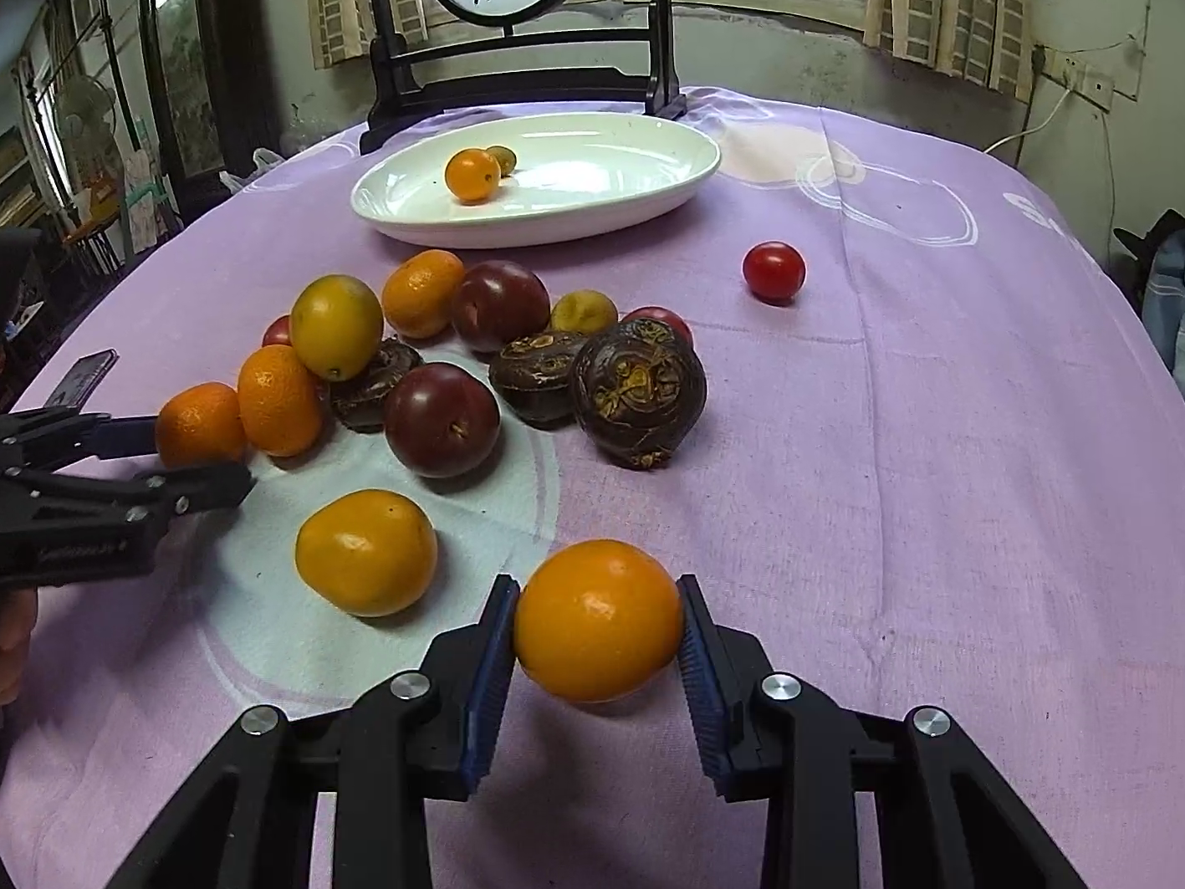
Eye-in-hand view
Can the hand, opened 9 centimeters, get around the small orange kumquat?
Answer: Yes
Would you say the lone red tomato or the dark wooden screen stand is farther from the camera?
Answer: The dark wooden screen stand sits farther back.
